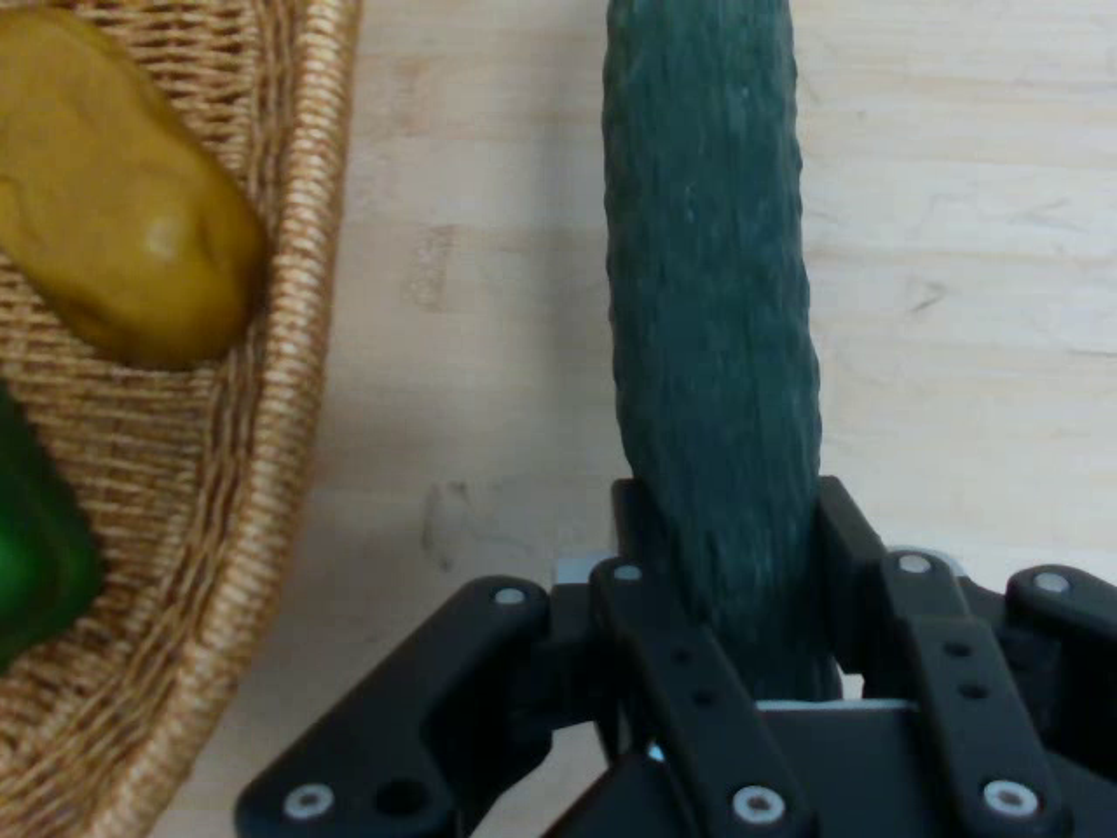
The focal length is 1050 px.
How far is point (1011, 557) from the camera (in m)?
0.252
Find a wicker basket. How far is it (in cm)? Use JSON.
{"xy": [264, 454], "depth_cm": 18.9}
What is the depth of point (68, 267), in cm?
21.7
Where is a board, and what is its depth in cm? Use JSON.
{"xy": [978, 262], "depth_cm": 26.8}
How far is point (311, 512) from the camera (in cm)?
26.6
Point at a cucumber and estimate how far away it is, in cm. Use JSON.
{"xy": [714, 334], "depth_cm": 17.8}
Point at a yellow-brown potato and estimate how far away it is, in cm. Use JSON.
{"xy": [123, 194], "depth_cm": 21.7}
